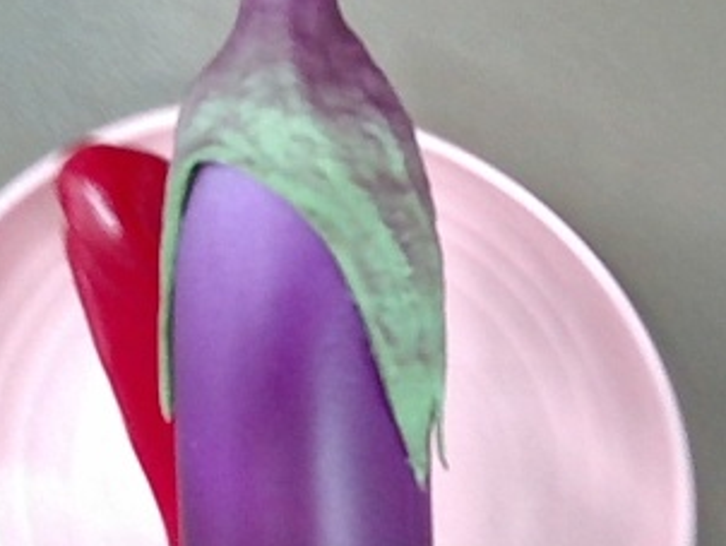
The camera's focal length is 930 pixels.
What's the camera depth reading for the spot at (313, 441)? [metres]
0.109 meters
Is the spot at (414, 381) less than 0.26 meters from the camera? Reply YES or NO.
YES
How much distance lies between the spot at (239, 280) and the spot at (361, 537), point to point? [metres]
0.035 meters
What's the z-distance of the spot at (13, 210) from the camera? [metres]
0.218 meters
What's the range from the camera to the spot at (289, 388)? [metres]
0.108 meters
